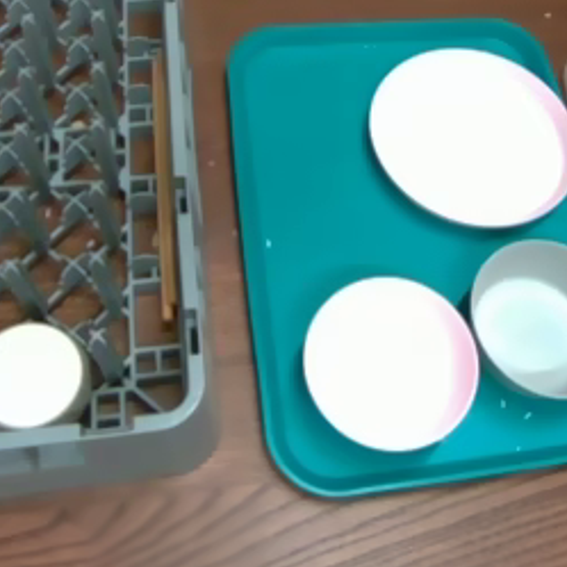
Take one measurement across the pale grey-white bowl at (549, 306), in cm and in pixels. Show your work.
Actual size ≈ 11.7 cm
Opposite edges: (552, 242), (552, 397)
Apparent size = 397 − 242 = 155 px
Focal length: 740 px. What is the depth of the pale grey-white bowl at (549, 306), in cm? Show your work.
Depth = focal length × actual size / apparent size = 740 × 11.7 / 155 = 55.9 cm
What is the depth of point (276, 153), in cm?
63.5
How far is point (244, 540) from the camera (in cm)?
48.1
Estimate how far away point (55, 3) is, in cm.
68.8
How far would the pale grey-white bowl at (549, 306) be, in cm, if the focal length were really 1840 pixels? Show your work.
Depth = focal length × actual size / apparent size = 1840 × 11.7 / 155 = 138.9 cm
